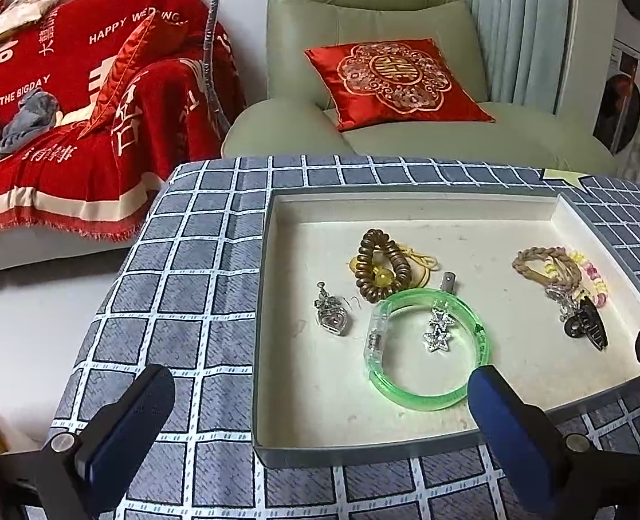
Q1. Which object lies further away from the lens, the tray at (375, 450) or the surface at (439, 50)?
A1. The surface at (439, 50).

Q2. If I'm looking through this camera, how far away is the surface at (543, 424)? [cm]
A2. 6.9 centimetres.

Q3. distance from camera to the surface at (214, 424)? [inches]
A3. 6.7 inches.

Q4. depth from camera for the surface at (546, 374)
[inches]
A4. 7.2 inches.

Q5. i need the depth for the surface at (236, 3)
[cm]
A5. 118.7 centimetres.

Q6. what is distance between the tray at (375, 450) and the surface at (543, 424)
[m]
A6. 0.083 metres.

